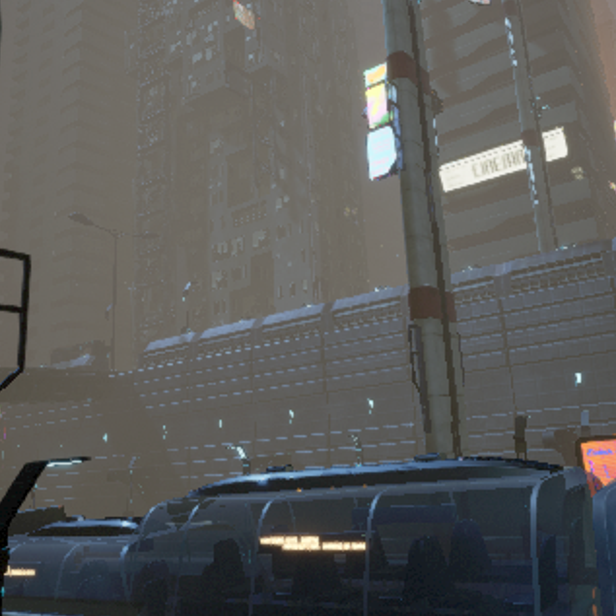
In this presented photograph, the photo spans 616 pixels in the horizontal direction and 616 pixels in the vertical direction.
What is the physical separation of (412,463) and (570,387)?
23.7 metres

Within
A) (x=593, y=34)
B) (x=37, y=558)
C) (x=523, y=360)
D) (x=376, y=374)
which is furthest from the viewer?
(x=593, y=34)

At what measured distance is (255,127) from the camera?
63.4m

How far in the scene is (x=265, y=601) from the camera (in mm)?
10730

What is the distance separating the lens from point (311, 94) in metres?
64.9

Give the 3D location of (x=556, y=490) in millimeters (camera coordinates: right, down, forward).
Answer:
(12205, 8896, 29183)

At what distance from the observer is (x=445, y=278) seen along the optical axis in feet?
71.4

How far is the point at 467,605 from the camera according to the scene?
7.29 metres

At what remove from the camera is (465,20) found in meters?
48.6

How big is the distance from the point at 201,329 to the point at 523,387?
43012 millimetres

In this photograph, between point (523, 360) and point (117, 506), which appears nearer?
point (523, 360)

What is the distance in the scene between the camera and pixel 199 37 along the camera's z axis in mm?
70033

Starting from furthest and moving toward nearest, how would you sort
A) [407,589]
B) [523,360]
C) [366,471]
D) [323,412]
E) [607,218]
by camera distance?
[607,218]
[323,412]
[523,360]
[366,471]
[407,589]

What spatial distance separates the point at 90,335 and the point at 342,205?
3832cm

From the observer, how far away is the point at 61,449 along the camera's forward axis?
181 feet

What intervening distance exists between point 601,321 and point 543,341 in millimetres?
3108

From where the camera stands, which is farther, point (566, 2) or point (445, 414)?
point (566, 2)

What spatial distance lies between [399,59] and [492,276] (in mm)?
14581

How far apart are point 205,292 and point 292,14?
3072 centimetres

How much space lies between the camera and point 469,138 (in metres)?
47.2

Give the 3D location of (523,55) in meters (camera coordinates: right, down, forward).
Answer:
(13.43, -15.79, 36.05)

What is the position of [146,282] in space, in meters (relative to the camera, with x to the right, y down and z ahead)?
(-16.89, -3.06, 72.89)
